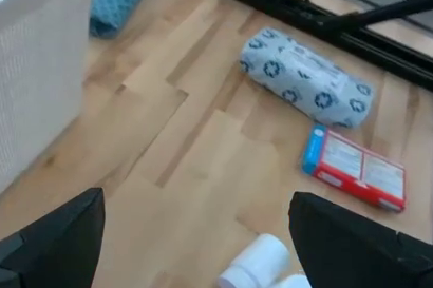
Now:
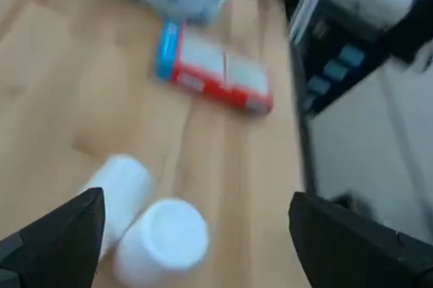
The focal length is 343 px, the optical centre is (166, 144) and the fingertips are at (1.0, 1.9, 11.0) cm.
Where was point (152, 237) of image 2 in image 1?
out of view
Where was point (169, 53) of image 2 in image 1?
[314, 154]
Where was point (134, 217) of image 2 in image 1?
[274, 281]
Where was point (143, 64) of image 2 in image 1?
[292, 161]
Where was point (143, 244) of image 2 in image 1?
out of view
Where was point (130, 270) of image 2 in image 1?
out of view
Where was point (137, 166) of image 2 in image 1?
[280, 243]
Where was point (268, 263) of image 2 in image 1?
out of view
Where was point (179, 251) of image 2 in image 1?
out of view
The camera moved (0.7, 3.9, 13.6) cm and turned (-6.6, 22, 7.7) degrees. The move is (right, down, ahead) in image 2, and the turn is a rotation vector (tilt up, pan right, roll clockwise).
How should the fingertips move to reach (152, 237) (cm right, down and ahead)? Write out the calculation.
In image 1: out of view, so can't triangulate
Depth by eye ≈ 18.0 cm
Right of the camera = (x − centre x) × depth / focal length = (152 − 166) × 18.0 / 343 = -0.7 cm
Down from the camera = (y − centre y) × depth / focal length = (237 − 144) × 18.0 / 343 = 4.9 cm
From the fingertips = (right, down, depth) − fingertips = (-0.7, 4.9, 18.0) − (1.0, 1.9, 11.0) = (-1.7, 3.0, 7.0) cm
Is that point where the fingertips would close? no
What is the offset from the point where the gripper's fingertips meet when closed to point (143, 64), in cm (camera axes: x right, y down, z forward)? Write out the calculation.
In image 1: (292, 161)
Lens distortion: small
With the camera's turn undone = (292, 161) rotated by (6.6, -22, -7.7) degrees = (154, 114)
Shift in y = 114 − 64 = 50 px
Pixels from centre = 114 − 144 = -30 px
Depth = (focal length × move down − pixels from centre × move ahead) / shift = (343 × 3.9 − (-30) × 13.6) / 50 = (1337.7 − (-408)) / 50 = 1745.7 / 50 = 34.9 cm
Right of the camera = (x − centre x) × depth / focal length = (143 − 166) × 34.9 / 343 = -2.3 cm
Down from the camera = (y − centre y) × depth / focal length = (64 − 144) × 34.9 / 343 = -8.1 cm
From the fingertips = (right, down, depth) − fingertips = (-2.3, -8.1, 34.9) − (1.0, 1.9, 11.0) = (-3.3, -10.0, 23.9) cm
Is that point where the fingertips would close? no
